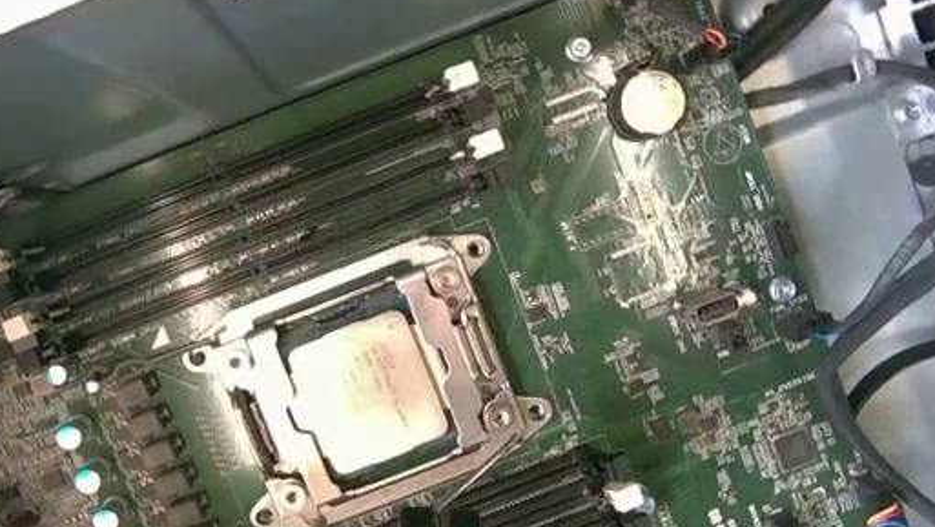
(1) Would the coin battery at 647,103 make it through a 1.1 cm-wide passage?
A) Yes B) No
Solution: B) No
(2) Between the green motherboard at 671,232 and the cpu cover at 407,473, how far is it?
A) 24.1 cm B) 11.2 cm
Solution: B) 11.2 cm
